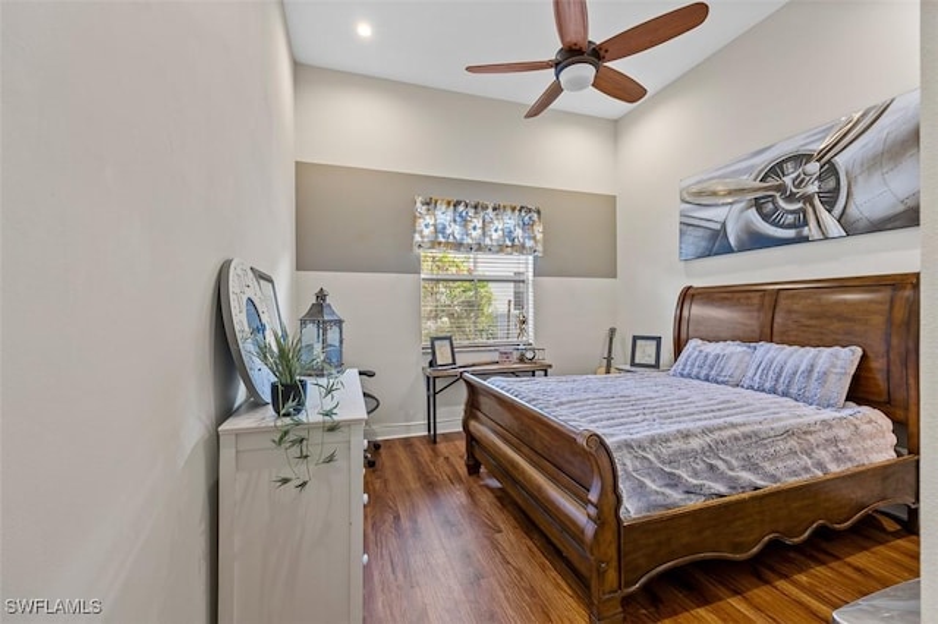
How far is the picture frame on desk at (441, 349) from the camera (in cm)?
392.0
